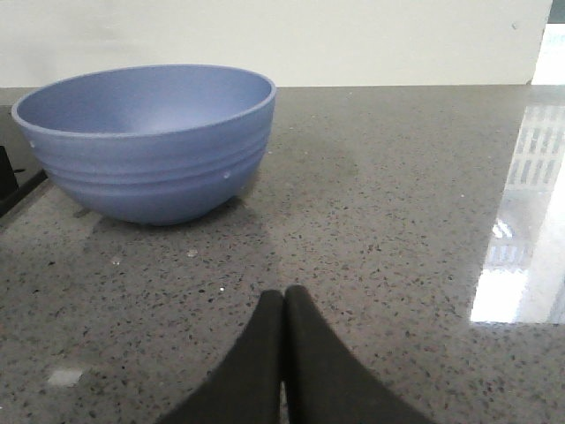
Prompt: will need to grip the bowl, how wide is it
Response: 12.2 cm

